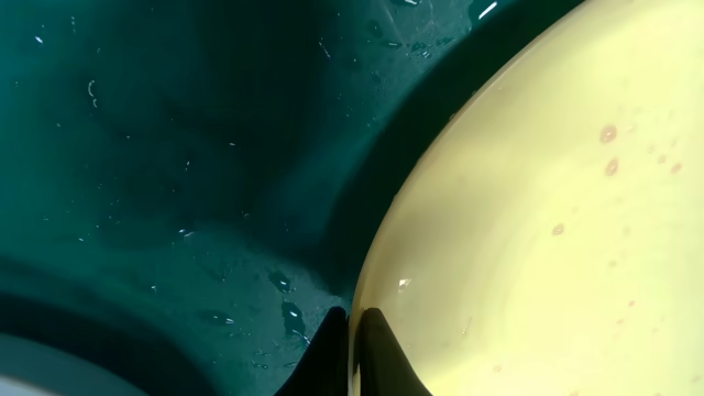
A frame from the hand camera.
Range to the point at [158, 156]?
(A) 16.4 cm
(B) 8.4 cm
B
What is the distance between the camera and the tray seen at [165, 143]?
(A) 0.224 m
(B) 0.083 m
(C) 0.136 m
B
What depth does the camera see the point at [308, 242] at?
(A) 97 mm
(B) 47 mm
A
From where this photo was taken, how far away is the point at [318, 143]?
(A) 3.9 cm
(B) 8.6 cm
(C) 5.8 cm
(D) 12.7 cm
B
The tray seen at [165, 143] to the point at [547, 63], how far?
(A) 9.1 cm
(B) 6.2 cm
A
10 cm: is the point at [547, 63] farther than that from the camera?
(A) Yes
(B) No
B
